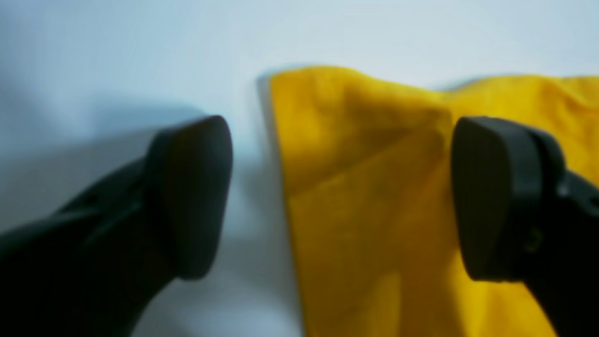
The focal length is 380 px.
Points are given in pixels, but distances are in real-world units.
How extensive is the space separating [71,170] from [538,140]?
119mm

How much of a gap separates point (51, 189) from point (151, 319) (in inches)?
1.78

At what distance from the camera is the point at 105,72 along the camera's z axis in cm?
11.7

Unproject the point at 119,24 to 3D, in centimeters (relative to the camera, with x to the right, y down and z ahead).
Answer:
(-5.2, -4.2, 11.9)

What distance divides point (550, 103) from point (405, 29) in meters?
0.055

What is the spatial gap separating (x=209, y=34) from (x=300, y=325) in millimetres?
90

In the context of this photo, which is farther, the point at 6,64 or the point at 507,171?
the point at 6,64

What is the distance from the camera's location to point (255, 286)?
0.374 ft

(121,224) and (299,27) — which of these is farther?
(299,27)

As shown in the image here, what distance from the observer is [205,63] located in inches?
4.64

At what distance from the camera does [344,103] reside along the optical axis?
11.7 cm

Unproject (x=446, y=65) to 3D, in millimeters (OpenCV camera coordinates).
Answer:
(48, -34, 119)

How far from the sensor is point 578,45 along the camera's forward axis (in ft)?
0.397

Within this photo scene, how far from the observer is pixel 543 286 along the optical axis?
75 millimetres

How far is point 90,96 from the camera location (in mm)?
116

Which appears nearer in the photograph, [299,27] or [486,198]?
[486,198]

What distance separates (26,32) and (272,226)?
89 millimetres

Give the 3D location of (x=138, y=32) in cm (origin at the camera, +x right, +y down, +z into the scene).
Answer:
(-4.6, -4.0, 11.9)

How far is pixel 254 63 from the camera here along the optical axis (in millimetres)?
118

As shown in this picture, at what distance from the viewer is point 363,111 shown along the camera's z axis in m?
0.117
